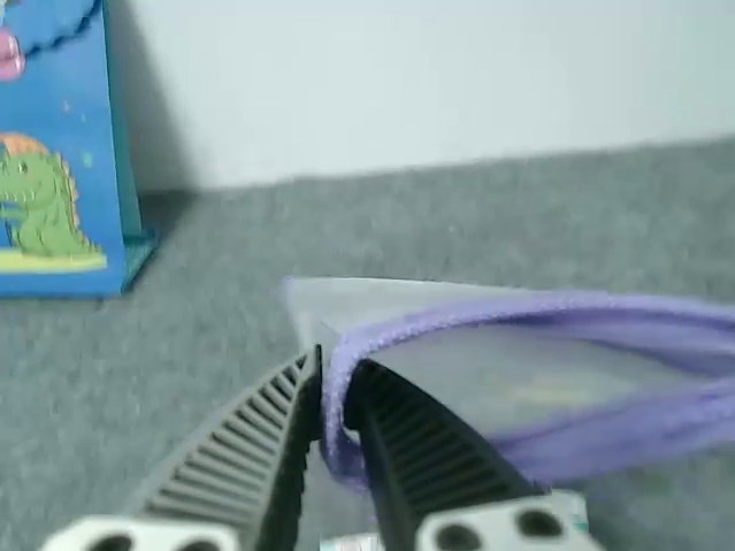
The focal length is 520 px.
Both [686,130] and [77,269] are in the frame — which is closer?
[77,269]

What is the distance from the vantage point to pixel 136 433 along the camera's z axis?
32.7 cm

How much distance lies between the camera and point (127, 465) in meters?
0.311

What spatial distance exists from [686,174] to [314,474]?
39.8 centimetres

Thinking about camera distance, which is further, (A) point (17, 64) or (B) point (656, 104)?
(B) point (656, 104)

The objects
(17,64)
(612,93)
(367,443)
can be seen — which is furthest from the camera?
(612,93)

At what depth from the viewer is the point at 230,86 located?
45.6cm

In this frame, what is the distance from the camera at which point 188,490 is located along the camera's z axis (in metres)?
0.083

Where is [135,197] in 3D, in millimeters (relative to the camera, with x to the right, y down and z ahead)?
(-192, -64, 430)

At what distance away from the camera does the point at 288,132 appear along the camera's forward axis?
0.485m

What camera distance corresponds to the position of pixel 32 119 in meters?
0.397

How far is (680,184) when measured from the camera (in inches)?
17.43

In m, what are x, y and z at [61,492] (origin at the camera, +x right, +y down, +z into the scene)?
(-0.178, 0.127, 0.303)

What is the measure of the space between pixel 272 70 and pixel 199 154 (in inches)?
4.42

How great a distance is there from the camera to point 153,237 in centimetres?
46.4

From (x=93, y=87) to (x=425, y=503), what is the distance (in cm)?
41.6

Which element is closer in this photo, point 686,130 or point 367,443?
point 367,443

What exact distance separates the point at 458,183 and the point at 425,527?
434mm

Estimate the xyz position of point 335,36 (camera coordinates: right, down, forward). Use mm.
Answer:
(-27, -197, 429)

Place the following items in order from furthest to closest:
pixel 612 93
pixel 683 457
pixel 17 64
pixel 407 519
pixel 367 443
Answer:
pixel 612 93 → pixel 17 64 → pixel 683 457 → pixel 367 443 → pixel 407 519

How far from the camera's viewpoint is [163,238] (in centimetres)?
47.1

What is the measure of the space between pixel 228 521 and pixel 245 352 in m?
0.294

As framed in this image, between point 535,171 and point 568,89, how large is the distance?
7.5cm
